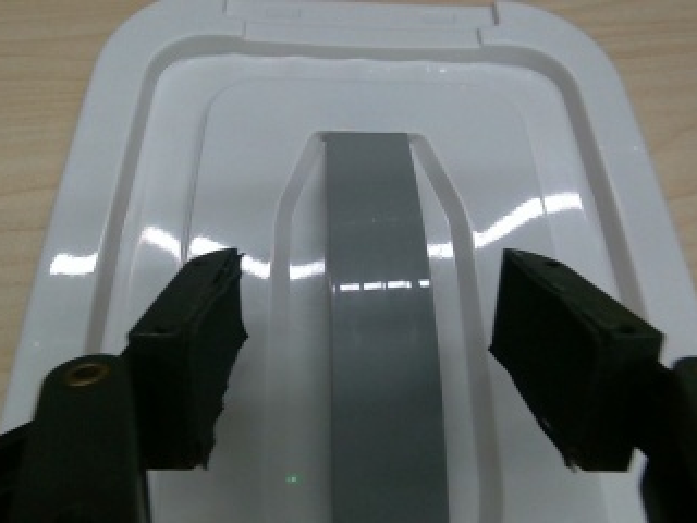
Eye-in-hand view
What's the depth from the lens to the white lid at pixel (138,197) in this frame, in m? 0.135 m
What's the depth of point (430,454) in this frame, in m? 0.102 m
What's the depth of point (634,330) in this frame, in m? 0.069 m
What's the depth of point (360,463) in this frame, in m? 0.100 m
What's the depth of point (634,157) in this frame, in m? 0.153 m
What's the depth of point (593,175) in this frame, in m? 0.151 m
